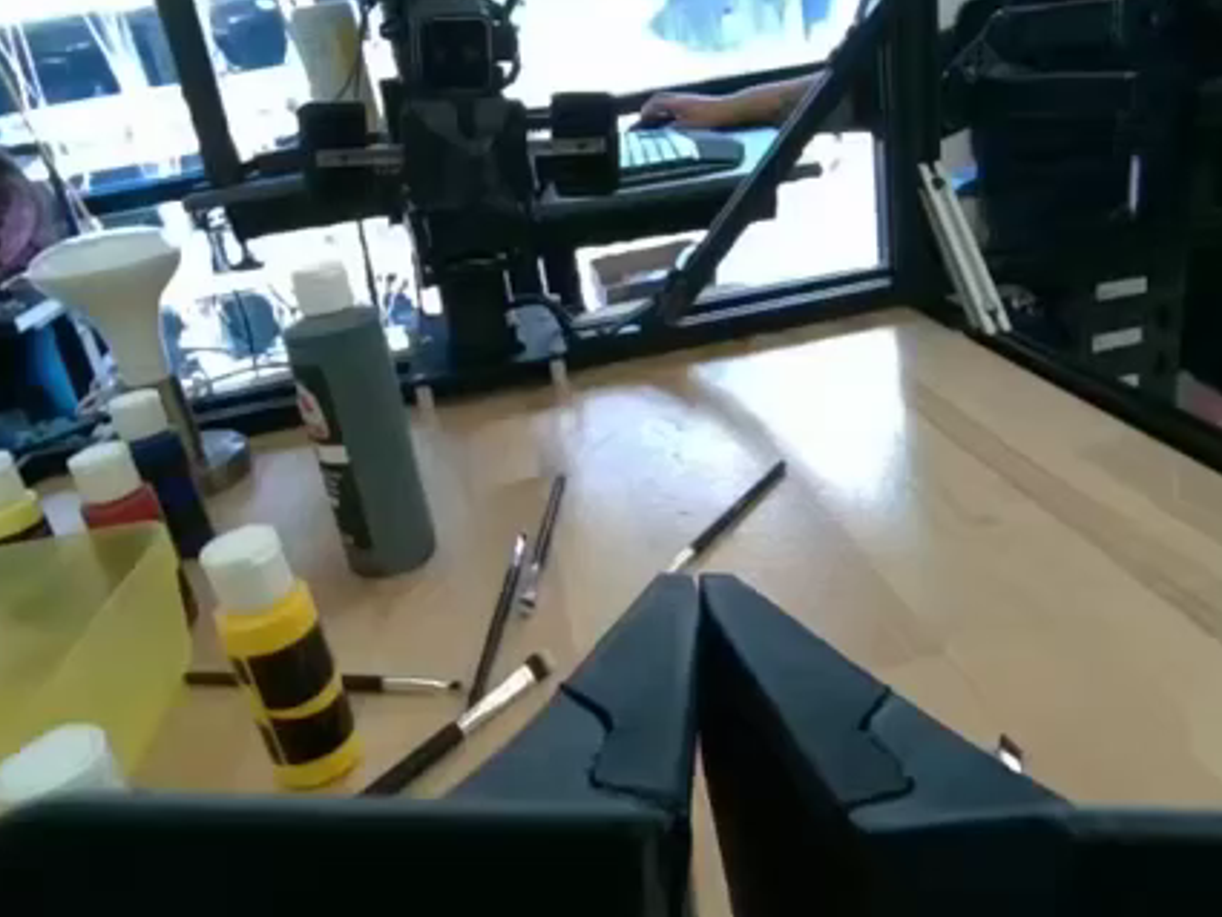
<question>Would you need to add to the small yellow bottle at x=271, y=639's x-coordinate to reach the centre's x?</question>
<answer>yes</answer>
<question>Which half of the frame is the better place to drop a tool that must not touch the white cap at x=240, y=559, right or left?</question>
<answer>right</answer>
